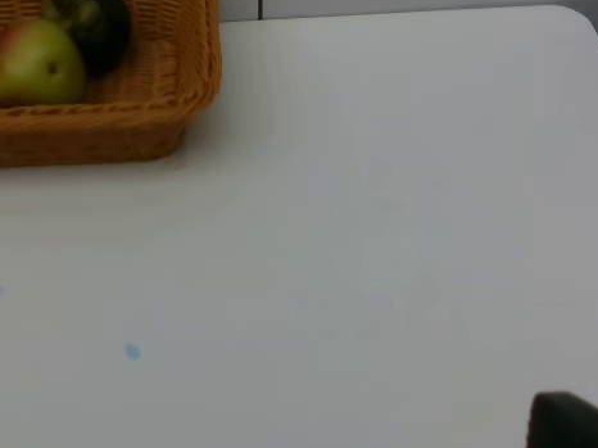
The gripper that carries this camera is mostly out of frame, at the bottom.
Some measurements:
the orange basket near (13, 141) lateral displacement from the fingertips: left: 12.1 cm
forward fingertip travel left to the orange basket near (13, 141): 41.3 cm
